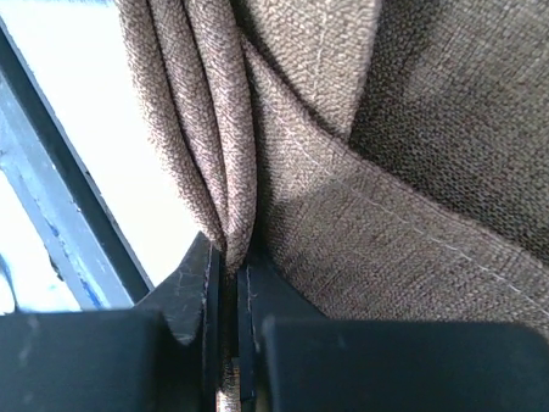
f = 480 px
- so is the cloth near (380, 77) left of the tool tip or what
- no
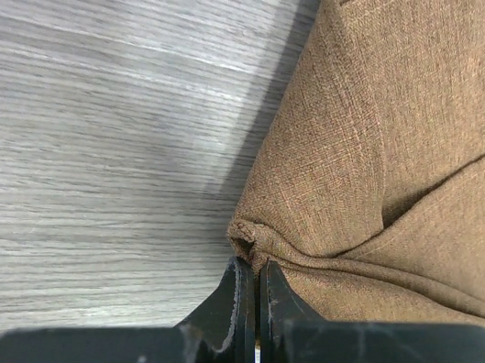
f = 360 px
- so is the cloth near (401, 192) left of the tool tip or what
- no
